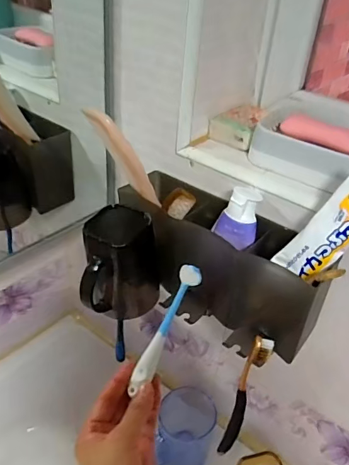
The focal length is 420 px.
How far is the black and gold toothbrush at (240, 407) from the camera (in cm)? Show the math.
Opposite edges: (266, 338), (219, 453)
True size parallel to the image plane ≈ 12.3 cm
Apparent size = √((266 − 219)² + (453 − 338)²) = 124 px
Distance = focal length × true size ÷ apparent size = 420 × 12.3 ÷ 124 = 41.7 cm
